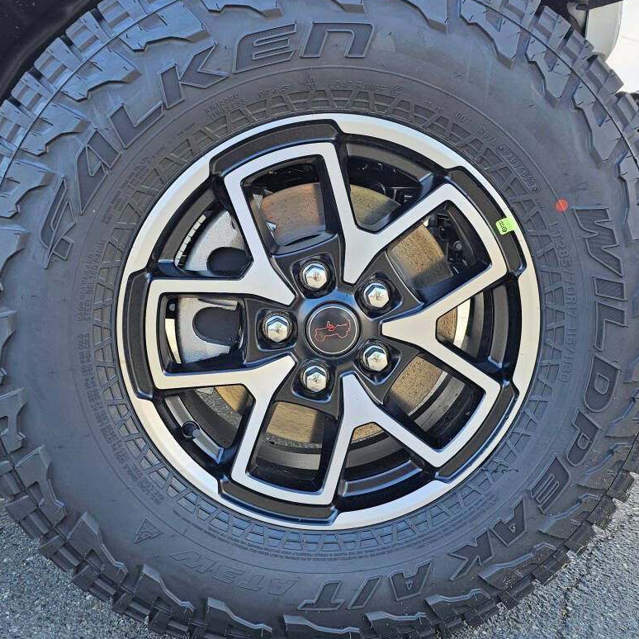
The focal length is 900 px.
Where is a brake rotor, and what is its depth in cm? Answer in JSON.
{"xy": [295, 227], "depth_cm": 101.2}
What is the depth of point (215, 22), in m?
0.887
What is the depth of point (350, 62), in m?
0.904
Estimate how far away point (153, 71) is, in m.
0.884
